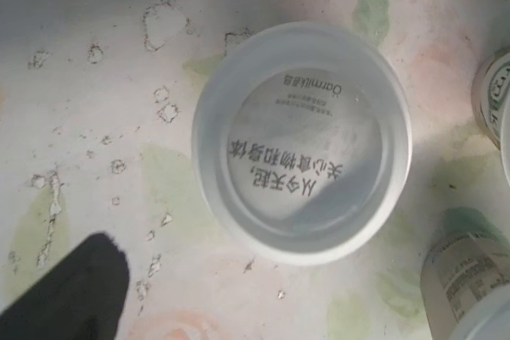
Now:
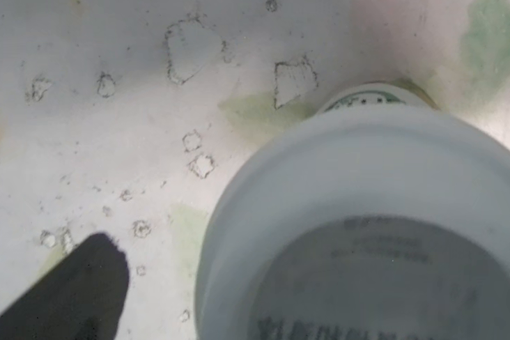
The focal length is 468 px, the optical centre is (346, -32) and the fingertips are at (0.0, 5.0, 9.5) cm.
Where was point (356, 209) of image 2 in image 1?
[290, 65]
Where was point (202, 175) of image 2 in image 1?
[168, 120]
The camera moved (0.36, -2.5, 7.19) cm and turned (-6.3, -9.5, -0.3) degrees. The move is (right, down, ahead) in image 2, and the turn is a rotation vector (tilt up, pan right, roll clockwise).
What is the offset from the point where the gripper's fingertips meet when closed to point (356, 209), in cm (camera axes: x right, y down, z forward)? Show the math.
Same point in image 1: (290, 65)
Lens distortion: small
Without the rotation = (290, 65) rotated by (6.3, 9.5, 0.3) degrees = (368, 12)
Disparity in y = 12 - 209 = -197 px
Pixels from centre = 12 - (-32) = 44 px
Depth = (focal length * move down - pixels from centre * move ahead) / disparity = (468 * (-2.5) - 44 * 7.19) / (-197) = (-1170 - 316.36) / (-197) = -1486.36 / (-197) = 7.5 cm
Right of the camera ~ 0.2 cm
Down from the camera ~ 3.6 cm
From the fingertips = (right, down, depth) - fingertips = (0.2, 3.6, 7.5) - (0.0, 5.0, 9.5) = (0.2, -1.4, -2.0) cm
Would closing now pinch that exact spot? no
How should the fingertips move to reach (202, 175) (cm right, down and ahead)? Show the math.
Same point in image 1: (168, 120)
Lens distortion: small
Without the rotation = (168, 120) rotated by (6.3, 9.5, 0.3) degrees = (255, 59)
Disparity in y = 59 - 175 = -116 px
Pixels from centre = 59 - (-32) = 91 px
Depth = (focal length * move down - pixels from centre * move ahead) / disparity = (468 * (-2.5) - 91 * 7.19) / (-116) = (-1170 - 654.29) / (-116) = -1824.29 / (-116) = 15.7 cm
Right of the camera ~ -4.8 cm
Down from the camera ~ 6.4 cm
From the fingertips = (right, down, depth) - fingertips = (-4.8, 6.4, 15.7) - (0.0, 5.0, 9.5) = (-4.8, 1.4, 6.2) cm
Would closing now pinch that exact spot? no
